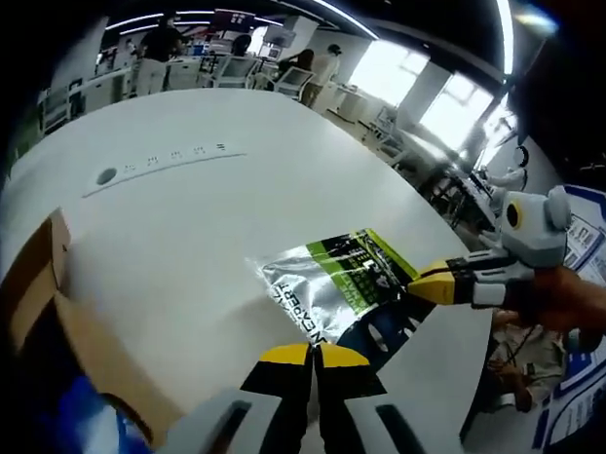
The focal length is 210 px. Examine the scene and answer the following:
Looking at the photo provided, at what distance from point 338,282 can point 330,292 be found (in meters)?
0.013

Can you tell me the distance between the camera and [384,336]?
5.21 inches

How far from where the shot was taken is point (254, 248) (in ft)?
0.714

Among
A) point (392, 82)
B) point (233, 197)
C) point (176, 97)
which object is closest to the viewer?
point (233, 197)

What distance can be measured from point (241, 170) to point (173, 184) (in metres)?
0.108

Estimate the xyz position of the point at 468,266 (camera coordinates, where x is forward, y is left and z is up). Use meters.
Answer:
(0.156, -0.168, -0.036)

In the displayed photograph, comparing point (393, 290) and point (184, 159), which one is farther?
point (184, 159)

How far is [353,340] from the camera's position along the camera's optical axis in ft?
0.412

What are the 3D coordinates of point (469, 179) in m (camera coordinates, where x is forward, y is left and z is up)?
(0.706, -0.762, 0.246)

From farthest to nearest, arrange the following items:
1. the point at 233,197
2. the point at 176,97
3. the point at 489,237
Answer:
the point at 489,237 > the point at 176,97 > the point at 233,197

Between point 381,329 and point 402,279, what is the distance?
2.41 inches

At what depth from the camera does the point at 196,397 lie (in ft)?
0.329

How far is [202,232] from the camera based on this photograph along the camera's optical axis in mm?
208

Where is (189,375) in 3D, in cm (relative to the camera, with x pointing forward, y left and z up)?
(11.1, 9.3, -11.3)

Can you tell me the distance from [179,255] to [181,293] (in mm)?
42

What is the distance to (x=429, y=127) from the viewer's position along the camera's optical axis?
10.241ft

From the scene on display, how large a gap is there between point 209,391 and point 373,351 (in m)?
0.132

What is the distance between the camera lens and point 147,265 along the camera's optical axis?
159 millimetres

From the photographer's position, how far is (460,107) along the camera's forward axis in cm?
254.7

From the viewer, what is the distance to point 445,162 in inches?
25.34

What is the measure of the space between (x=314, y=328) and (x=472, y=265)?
0.171 m

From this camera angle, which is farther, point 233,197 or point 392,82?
point 392,82

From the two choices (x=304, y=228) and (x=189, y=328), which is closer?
(x=189, y=328)
